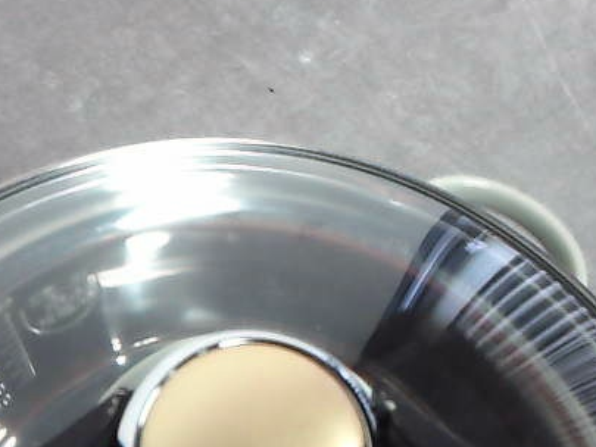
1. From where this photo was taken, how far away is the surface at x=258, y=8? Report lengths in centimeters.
48.0cm
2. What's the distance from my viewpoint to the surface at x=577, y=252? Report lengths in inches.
9.1in
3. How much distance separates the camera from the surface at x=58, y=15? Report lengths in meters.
0.450m
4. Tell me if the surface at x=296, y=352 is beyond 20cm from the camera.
no
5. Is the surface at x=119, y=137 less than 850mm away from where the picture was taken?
yes
